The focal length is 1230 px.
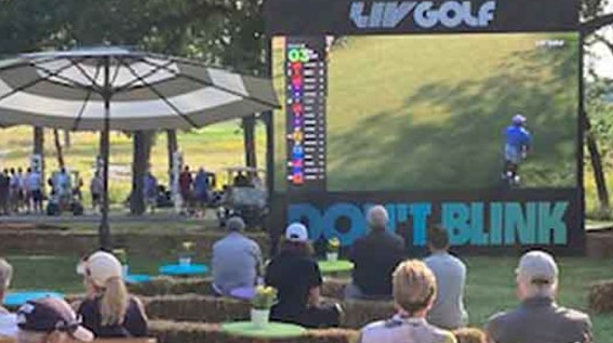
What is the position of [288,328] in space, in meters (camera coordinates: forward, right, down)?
(9.00, -0.14, 1.15)

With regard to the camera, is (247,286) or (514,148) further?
(514,148)

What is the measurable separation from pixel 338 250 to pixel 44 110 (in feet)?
27.9

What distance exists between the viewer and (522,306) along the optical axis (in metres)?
5.80

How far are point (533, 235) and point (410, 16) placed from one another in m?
4.26

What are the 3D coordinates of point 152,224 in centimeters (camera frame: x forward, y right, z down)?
(3162, -396, 137)

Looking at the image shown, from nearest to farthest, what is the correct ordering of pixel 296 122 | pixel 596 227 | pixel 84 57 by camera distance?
pixel 84 57 → pixel 296 122 → pixel 596 227

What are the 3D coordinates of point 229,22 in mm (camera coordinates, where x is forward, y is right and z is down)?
(29849, -1861, -3607)

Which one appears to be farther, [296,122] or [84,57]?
[296,122]

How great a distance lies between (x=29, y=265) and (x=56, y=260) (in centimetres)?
107

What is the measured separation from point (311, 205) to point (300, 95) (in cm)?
187

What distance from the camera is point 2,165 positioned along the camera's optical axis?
78.1 meters

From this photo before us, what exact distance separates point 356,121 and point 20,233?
274 inches

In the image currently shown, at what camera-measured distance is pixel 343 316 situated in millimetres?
11273

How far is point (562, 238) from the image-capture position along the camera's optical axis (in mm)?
20911

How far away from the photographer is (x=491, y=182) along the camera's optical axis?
868 inches

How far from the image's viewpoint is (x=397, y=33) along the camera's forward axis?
21.2 m

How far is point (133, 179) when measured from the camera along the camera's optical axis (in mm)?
38212

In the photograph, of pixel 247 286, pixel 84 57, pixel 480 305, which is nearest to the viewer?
pixel 84 57

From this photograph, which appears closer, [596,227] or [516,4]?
[516,4]

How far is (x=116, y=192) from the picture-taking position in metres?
50.8

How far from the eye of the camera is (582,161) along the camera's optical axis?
21.9 meters

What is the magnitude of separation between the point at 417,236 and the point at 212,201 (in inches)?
715
